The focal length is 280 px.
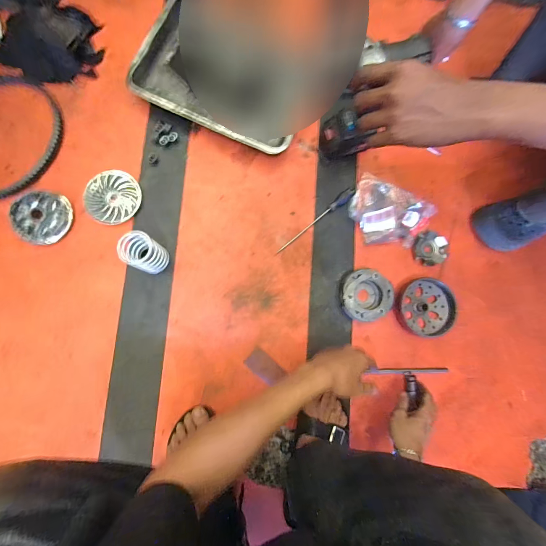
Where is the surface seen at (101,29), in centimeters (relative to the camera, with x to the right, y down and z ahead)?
(-41.1, -58.5, 66.9)

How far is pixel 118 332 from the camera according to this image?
584 mm

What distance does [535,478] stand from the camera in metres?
0.670

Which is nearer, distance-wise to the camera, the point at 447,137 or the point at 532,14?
the point at 447,137

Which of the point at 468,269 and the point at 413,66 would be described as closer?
the point at 413,66

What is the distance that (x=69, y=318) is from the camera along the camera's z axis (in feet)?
1.921

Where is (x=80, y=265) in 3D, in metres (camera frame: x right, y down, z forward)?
(-0.410, -0.017, 0.595)

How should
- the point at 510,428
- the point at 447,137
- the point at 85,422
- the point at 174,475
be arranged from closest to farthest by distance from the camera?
the point at 174,475 → the point at 447,137 → the point at 85,422 → the point at 510,428

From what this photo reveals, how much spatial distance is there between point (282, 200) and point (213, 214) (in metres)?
0.165

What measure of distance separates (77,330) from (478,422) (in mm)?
914

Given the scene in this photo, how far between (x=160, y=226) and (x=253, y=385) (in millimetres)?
407

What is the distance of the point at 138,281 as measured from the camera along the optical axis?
1.954 feet

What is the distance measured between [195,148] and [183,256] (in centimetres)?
25.7

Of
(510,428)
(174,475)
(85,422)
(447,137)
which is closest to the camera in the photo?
(174,475)

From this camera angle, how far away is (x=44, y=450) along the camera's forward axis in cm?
54.9

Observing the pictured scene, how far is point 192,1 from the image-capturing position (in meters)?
0.638

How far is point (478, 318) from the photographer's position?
0.694 metres

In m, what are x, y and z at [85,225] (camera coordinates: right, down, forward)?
(-0.402, -0.101, 0.600)

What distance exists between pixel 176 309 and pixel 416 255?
0.576 meters

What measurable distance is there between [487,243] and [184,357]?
0.794m

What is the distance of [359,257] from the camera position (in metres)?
0.666

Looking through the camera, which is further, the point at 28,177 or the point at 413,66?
the point at 28,177

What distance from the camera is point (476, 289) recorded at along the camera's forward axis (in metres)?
0.713
